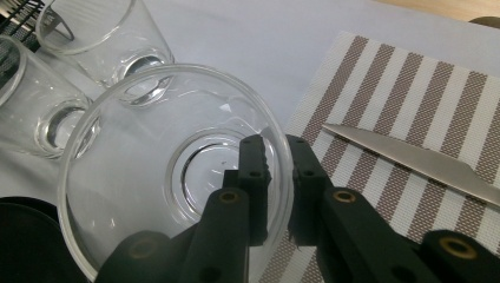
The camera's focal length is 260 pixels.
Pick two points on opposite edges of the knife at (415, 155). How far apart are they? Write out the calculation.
Physical size ≈ 1.7 cm
Edge pixels: (410, 168), (419, 147)
Apparent size = √((419 - 410)² + (168 - 147)²) = 23 px
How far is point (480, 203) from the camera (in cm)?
16.3
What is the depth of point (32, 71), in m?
0.168
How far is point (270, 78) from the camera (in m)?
0.225
